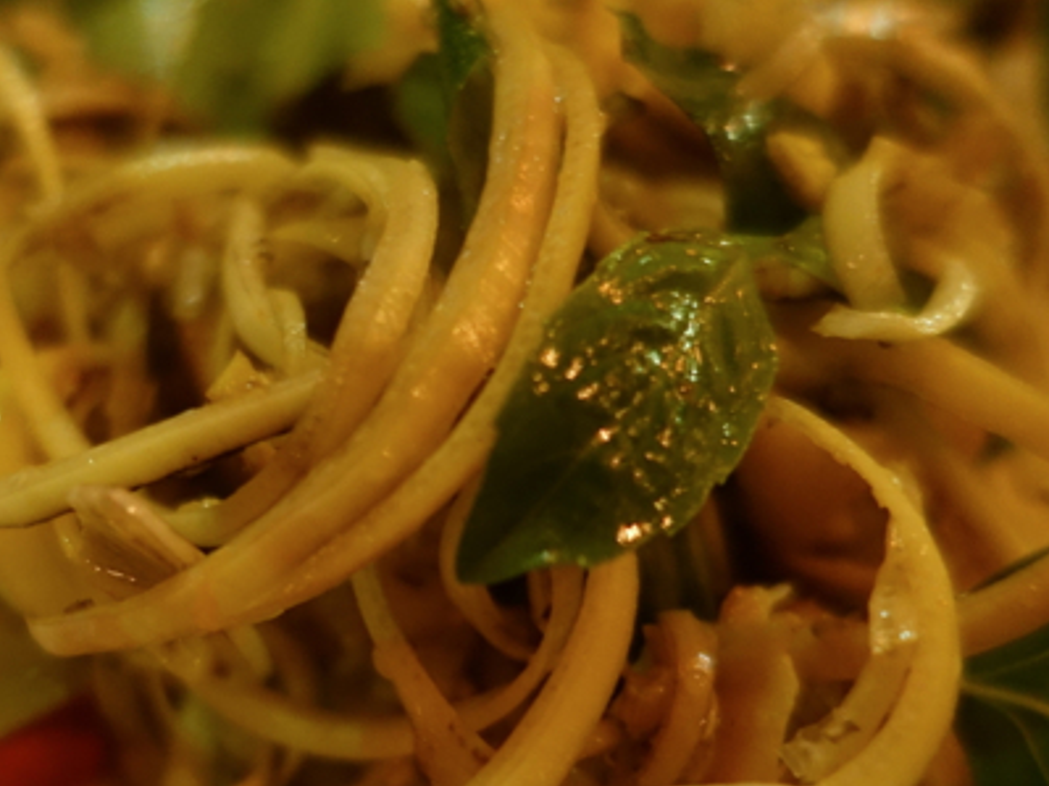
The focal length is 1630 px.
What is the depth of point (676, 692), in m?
0.113
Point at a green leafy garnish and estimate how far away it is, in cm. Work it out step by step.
Location: (624, 408)
Edges: (490, 582), (747, 245)
Apparent span = sqrt((747 - 490)^2 + (582 - 245)^2) = 424 px
True span ≈ 2.6 cm
Depth = focal length * true span / apparent span = 1630 * 2.6 / 424 = 10.0 cm
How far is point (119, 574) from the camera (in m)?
0.116
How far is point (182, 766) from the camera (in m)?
0.134
